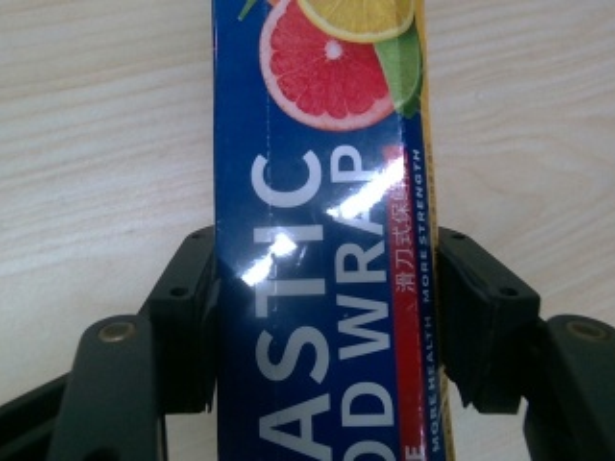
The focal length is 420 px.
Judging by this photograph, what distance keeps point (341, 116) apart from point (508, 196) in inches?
4.03

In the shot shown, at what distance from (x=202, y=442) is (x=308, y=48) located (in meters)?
0.11

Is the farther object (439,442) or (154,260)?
(154,260)

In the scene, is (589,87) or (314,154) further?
(589,87)

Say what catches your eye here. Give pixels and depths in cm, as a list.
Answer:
- plastic food wrap box (321,279): 8.0 cm

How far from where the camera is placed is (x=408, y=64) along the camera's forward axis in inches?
3.46

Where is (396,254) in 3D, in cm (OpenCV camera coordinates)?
(1.7, 0.5, 8.2)

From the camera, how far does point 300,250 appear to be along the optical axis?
0.08 m

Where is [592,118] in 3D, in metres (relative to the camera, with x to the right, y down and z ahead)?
(0.113, -0.045, 0.172)

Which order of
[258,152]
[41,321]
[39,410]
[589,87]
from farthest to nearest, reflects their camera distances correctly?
[589,87]
[41,321]
[258,152]
[39,410]

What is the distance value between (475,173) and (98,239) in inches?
5.29

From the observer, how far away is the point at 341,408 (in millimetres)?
77

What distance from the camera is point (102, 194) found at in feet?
0.43

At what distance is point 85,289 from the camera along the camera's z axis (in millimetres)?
126

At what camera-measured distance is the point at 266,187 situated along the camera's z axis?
0.08m

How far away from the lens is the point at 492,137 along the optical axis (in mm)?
162

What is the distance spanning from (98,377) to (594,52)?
0.687ft

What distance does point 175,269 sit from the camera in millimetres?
79
